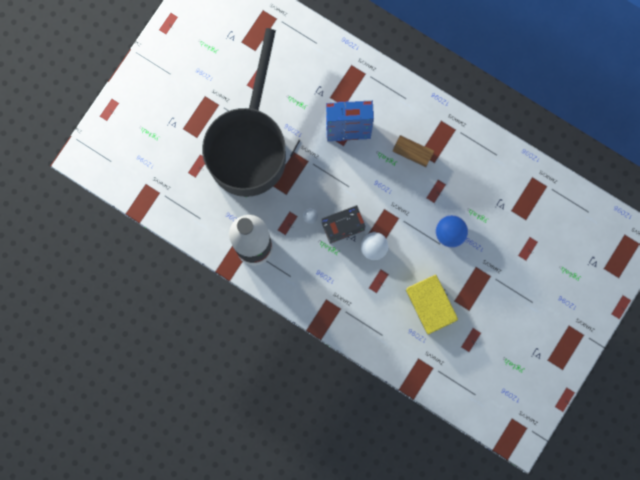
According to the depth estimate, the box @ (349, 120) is 2.27m from the camera.
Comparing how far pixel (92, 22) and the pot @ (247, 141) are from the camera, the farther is pixel (92, 22).
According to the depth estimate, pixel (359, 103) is 2.28m from the camera.
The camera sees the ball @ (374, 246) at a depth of 2.36m.
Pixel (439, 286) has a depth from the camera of 2.36m.
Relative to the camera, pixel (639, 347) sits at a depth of 3.08m.
